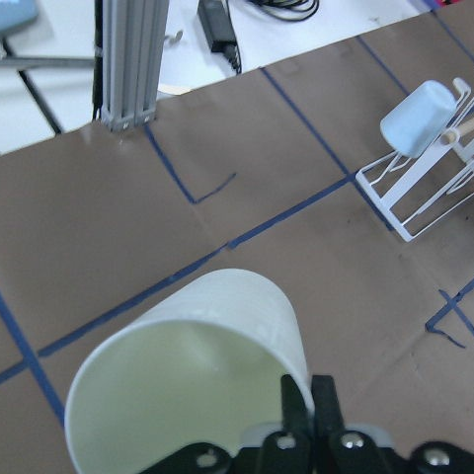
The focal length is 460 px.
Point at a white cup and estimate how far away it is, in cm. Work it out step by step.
Pixel: (417, 120)
Endpoints: (403, 100), (437, 135)
Apparent span = √((437 - 403)² + (135 - 100)²) = 49 px
True span ≈ 6.3 cm
Depth = focal length · true span / apparent span = 460 · 6.3 / 49 = 59.1 cm
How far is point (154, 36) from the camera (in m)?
0.499
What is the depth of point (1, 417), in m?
0.441
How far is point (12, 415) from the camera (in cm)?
44.5
